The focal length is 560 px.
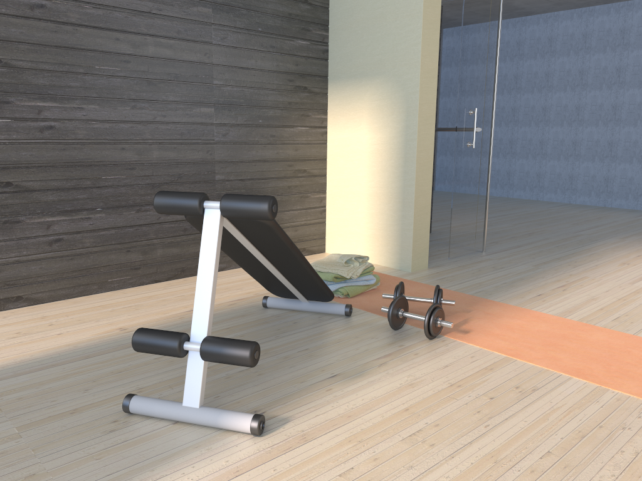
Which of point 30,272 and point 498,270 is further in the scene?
point 498,270

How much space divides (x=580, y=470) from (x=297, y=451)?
0.83 meters

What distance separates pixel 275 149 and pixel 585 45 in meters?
5.96

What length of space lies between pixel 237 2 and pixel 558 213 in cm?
518

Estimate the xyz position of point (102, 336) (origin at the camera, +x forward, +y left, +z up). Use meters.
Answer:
(2.63, 1.03, -0.45)

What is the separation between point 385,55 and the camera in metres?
3.88

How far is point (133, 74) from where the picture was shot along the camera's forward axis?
10.7 feet

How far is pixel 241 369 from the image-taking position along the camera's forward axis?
7.47 feet

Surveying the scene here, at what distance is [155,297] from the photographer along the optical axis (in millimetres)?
3262

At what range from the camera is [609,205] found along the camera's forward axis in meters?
7.89

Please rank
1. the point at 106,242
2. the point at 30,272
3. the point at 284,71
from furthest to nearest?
1. the point at 284,71
2. the point at 106,242
3. the point at 30,272

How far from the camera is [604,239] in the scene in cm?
534

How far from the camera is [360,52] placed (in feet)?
13.3

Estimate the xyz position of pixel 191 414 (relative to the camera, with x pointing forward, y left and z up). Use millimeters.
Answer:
(1808, 421, -566)

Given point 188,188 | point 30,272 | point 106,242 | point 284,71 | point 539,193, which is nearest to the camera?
point 30,272

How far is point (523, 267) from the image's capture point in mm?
4129

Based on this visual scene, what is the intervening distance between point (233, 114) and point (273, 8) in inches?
32.0

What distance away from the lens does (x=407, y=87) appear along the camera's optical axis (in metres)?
3.77

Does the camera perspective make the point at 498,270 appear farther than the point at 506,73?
No

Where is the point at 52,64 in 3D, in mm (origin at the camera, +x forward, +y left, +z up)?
(2961, 1431, 940)

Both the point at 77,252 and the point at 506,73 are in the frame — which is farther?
the point at 506,73

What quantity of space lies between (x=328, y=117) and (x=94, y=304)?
2.25 m

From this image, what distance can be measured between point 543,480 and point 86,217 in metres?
2.69
